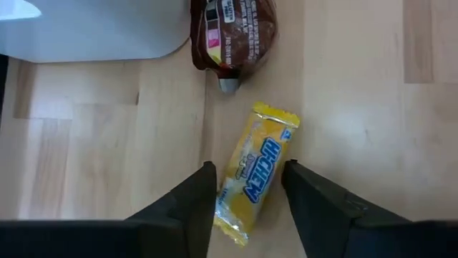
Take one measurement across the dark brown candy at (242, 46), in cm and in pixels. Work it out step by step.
Actual span ~ 3.3 cm
Edge pixels: (192, 46), (270, 46)
Apparent span = 270 - 192 = 78 px
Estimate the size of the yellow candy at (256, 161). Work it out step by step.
Actual span ~ 6.0 cm
Edge pixels: (225, 233), (279, 109)
Apparent span = sqrt((279 - 225)**2 + (233 - 109)**2) = 135 px
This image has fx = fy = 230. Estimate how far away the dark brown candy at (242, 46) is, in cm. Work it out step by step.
Depth = focal length * actual span / apparent span = 230 * 3.3 / 78 = 9.7 cm
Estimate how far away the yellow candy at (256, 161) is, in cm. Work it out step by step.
Depth = focal length * actual span / apparent span = 230 * 6.0 / 135 = 10.2 cm
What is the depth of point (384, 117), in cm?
10.0
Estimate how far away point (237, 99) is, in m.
0.114
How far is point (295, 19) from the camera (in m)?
0.112
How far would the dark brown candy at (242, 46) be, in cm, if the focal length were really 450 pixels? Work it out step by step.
Depth = focal length * actual span / apparent span = 450 * 3.3 / 78 = 19.0 cm
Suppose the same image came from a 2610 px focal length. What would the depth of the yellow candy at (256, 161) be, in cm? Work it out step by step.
Depth = focal length * actual span / apparent span = 2610 * 6.0 / 135 = 116.0 cm
